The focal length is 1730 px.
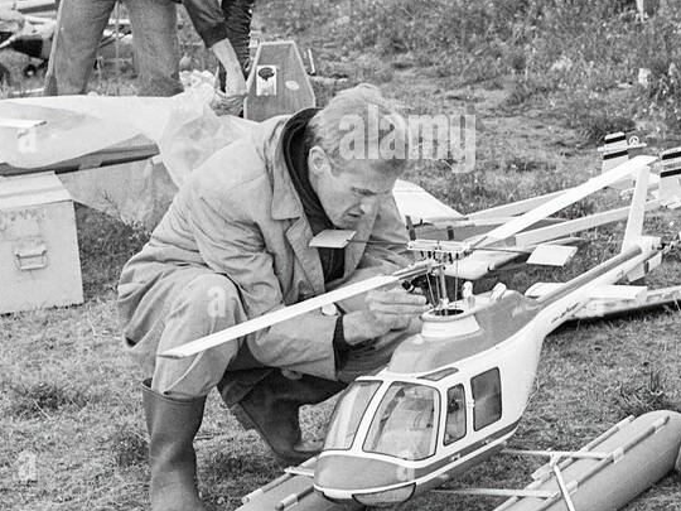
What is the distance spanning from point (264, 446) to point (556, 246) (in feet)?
6.09

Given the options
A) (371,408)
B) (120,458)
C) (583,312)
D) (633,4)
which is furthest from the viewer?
(633,4)

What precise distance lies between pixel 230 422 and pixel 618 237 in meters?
2.22

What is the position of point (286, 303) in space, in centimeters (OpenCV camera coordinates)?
(-15, 13, 488)

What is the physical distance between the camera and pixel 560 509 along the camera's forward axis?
4.64m

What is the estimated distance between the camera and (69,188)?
7.48 metres

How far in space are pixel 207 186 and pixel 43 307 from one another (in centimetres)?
249

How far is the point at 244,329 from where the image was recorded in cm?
440

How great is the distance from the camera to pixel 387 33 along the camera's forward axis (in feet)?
42.8

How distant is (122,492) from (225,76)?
350 cm

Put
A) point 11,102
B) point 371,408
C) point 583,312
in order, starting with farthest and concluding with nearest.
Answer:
point 11,102
point 583,312
point 371,408

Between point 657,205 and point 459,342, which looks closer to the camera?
point 459,342

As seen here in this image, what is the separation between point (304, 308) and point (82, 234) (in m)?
3.69

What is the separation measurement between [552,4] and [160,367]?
7.48 metres

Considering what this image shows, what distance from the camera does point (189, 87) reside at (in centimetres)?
842

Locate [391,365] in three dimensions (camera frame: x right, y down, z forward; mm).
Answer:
(136, 291, 4608)

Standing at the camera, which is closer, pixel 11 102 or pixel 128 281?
pixel 128 281

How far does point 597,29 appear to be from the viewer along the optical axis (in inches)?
433

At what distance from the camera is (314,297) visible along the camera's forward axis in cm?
484

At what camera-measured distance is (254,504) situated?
4737 mm

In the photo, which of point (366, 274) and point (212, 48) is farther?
point (212, 48)

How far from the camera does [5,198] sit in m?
7.18

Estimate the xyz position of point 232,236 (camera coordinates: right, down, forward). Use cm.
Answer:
(-30, -5, 480)
